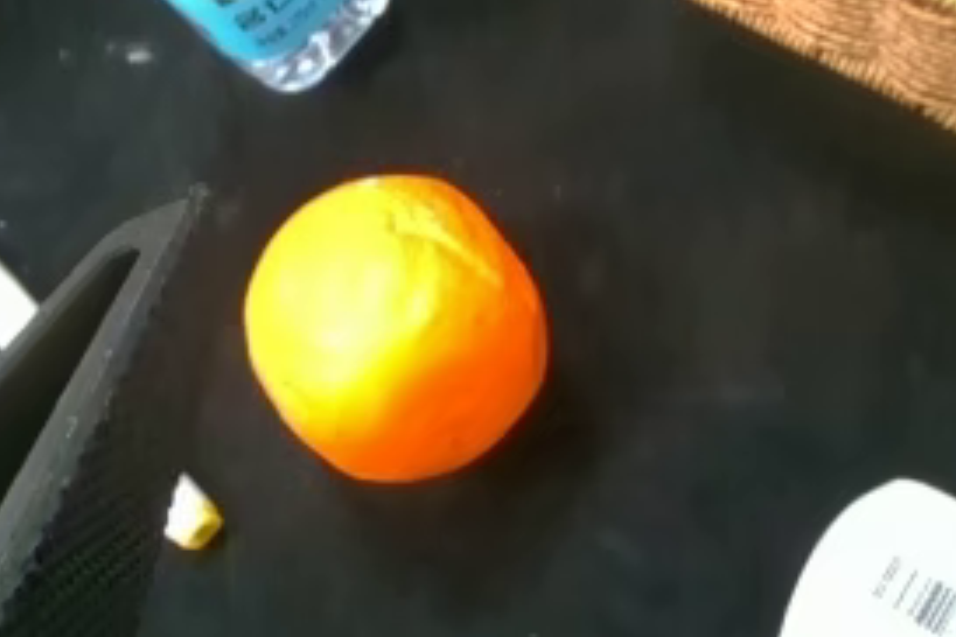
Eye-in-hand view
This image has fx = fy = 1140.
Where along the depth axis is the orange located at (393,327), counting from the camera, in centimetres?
The depth is 25.6 centimetres.

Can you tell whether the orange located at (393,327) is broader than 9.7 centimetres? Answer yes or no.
No.

